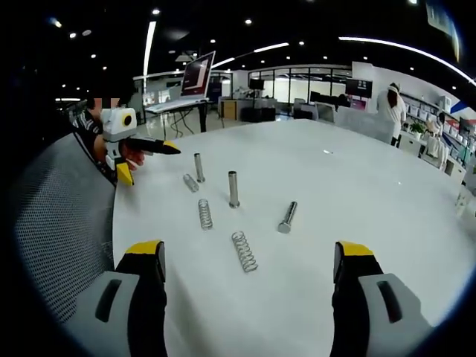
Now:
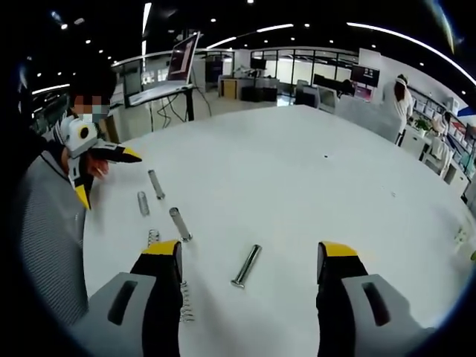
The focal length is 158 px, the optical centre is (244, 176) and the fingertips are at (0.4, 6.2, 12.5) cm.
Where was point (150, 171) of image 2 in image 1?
[196, 154]
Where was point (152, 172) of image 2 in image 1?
[198, 155]
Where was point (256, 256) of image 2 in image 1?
[294, 209]
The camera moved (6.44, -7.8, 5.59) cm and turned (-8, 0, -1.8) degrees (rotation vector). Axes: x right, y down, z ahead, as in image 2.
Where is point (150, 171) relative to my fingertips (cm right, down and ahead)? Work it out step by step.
Match in image 1: (196, 154)
Lens distortion: too large to triangulate
Depth by eye ≈ 22.3 cm
Right of the camera ≈ -15.1 cm
Down from the camera ≈ -0.7 cm
From the fingertips = (right, down, depth) - fingertips = (-15.1, -0.7, 22.3) - (0.4, 6.2, 12.5) = (-15.5, -6.9, 9.8) cm
Would the fingertips close on that exact spot? no
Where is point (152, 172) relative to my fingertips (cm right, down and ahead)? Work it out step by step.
Match in image 1: (198, 155)
Lens distortion: too large to triangulate
Depth by eye ≈ 22.4 cm
Right of the camera ≈ -14.7 cm
Down from the camera ≈ -0.5 cm
From the fingertips = (right, down, depth) - fingertips = (-14.7, -0.5, 22.4) - (0.4, 6.2, 12.5) = (-15.1, -6.7, 9.9) cm
Would the fingertips close on that exact spot? no
